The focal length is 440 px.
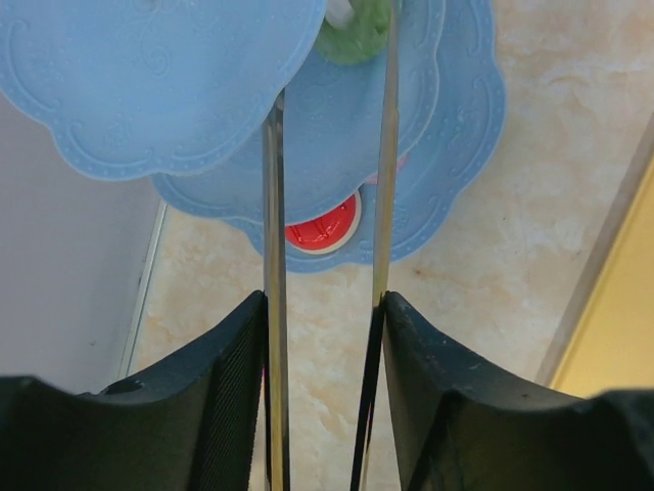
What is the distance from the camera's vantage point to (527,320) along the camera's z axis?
305mm

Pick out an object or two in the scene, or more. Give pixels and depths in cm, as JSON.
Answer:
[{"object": "blue stand", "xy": [140, 92], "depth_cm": 16.8}]

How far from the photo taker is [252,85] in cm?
15.0

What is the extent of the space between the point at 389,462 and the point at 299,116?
268mm

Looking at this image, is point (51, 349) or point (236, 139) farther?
point (51, 349)

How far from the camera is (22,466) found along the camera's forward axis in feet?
0.107

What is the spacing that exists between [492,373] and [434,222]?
0.236 metres

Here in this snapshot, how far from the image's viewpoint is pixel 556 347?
0.298m

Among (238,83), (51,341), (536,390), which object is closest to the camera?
(536,390)

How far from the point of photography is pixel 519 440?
0.159 feet

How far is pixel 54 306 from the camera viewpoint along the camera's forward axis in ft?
1.354

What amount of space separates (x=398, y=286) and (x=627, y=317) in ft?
0.495

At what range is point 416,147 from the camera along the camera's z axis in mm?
330

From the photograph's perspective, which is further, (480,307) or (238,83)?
(480,307)

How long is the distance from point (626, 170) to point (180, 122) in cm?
27.5

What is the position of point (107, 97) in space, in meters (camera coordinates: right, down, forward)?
(-0.086, -0.058, 0.172)

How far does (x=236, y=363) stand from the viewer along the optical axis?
9.3 cm

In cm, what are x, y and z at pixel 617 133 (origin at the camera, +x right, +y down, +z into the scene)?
(18.8, -7.3, 28.4)
